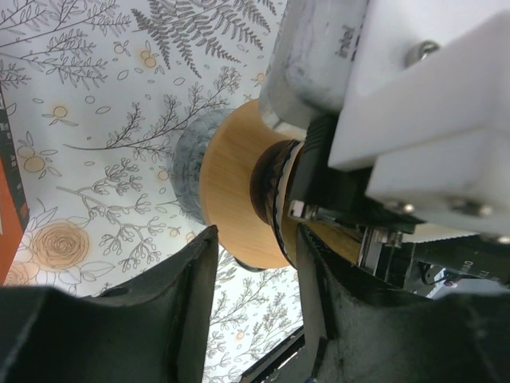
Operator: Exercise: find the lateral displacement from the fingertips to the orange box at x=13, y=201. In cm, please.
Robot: left by 14.7
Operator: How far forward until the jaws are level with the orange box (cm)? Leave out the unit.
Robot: 3.5
